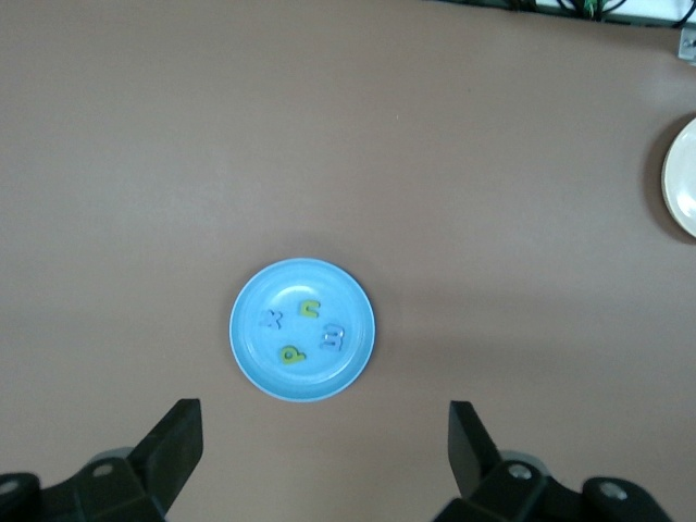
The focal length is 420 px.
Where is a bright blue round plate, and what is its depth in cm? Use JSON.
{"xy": [302, 318], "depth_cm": 60.0}
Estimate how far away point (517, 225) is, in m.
0.615
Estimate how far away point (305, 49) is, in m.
0.587
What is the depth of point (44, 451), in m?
0.595
